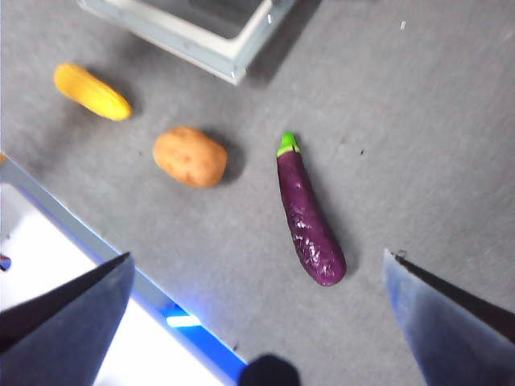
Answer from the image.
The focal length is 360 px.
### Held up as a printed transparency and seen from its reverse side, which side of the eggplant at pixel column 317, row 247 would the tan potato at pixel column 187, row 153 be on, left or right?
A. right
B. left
A

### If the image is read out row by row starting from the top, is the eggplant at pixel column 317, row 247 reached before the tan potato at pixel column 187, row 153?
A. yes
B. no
B

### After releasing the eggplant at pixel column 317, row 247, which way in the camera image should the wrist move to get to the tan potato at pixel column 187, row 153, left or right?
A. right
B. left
B

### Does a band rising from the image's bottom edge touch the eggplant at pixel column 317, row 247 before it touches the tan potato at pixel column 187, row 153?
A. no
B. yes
B

